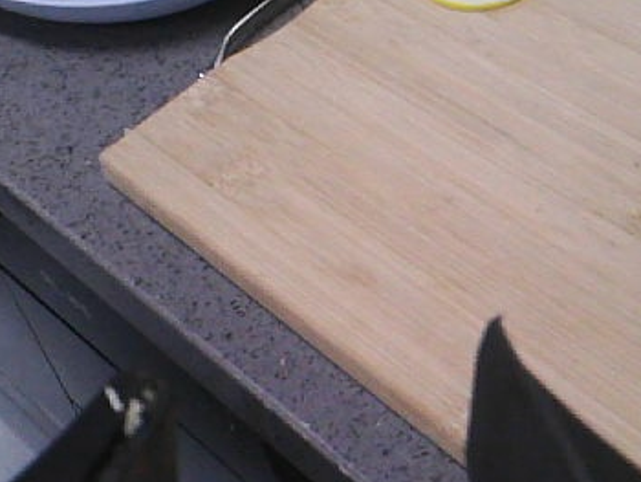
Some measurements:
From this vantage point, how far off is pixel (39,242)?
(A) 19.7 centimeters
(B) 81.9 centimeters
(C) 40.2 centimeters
(C)
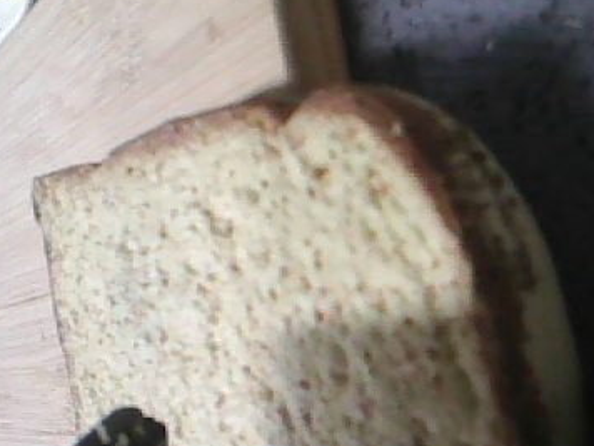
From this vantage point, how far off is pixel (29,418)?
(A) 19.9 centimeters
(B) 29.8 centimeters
(B)
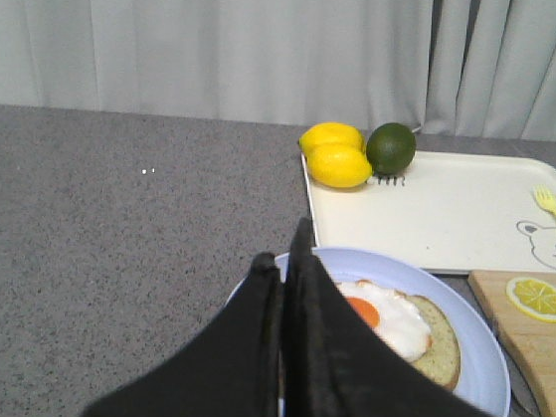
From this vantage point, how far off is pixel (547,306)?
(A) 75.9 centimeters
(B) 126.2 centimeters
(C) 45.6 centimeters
(C)
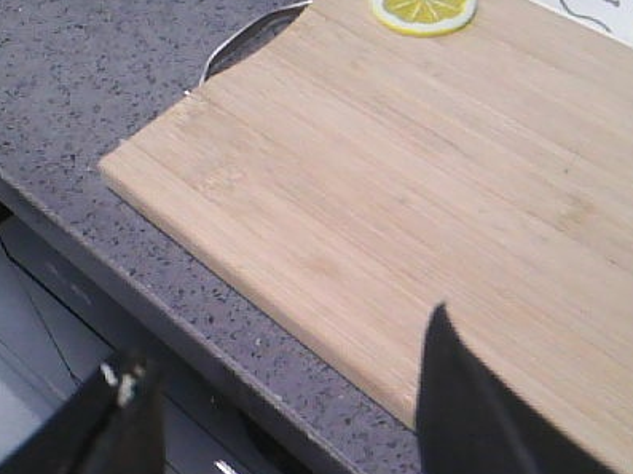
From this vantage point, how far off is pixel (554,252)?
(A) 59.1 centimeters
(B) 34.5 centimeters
(B)
